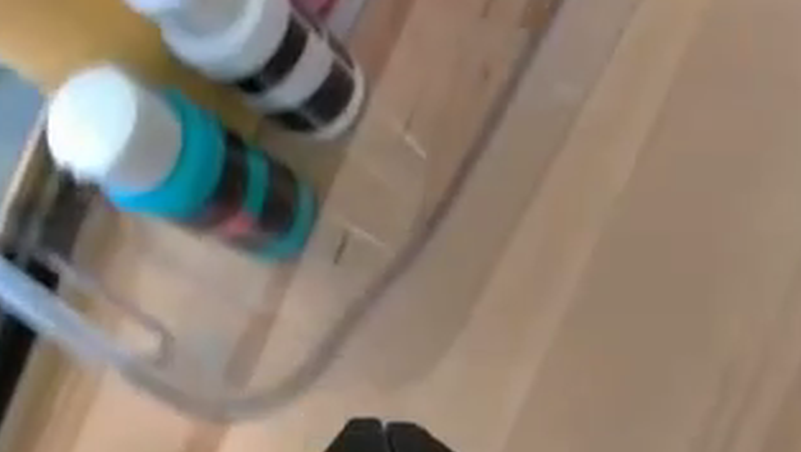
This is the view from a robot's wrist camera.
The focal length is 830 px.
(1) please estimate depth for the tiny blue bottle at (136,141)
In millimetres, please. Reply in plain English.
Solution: The tiny blue bottle at (136,141) lies at roughly 199 millimetres from the camera.
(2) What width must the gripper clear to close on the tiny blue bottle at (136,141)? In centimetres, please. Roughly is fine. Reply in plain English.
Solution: From the image, the width of the tiny blue bottle at (136,141) is estimated at 3 centimetres.
